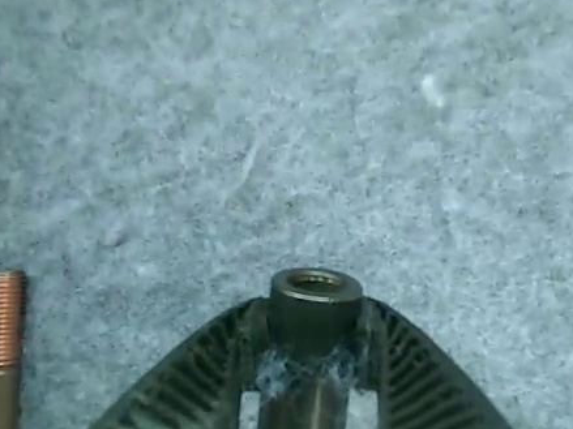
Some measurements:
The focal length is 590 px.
Distance from the spot at <402, 42> to the spot at <197, 136>?
Options: 12.9 cm | 6.4 cm
6.4 cm
Distance from the spot at <514, 121> to the spot at <319, 198>?
Options: 18.6 cm | 3.1 cm | 10.3 cm | 5.7 cm
5.7 cm
Distance from the spot at <393, 221> to the spot at <333, 288>?
Options: 4.9 cm | 3.0 cm | 1.8 cm | 8.1 cm
4.9 cm
